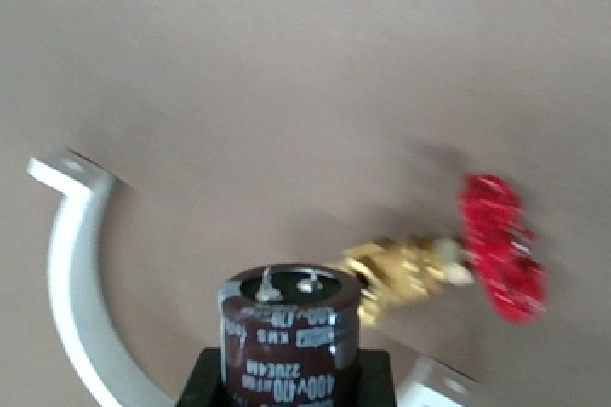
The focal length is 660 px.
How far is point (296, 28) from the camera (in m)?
0.25
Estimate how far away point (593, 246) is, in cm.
24.8
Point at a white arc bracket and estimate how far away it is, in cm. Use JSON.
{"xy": [111, 375], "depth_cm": 28.0}
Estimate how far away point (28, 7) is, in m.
0.27
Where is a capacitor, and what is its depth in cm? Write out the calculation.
Pixel: (288, 315)
Edge pixels: (227, 390), (356, 390)
Apparent size = 356 - 227 = 129 px
Real size ≈ 2.7 cm
Depth = focal length * real size / apparent size = 660 * 2.7 / 129 = 13.8 cm
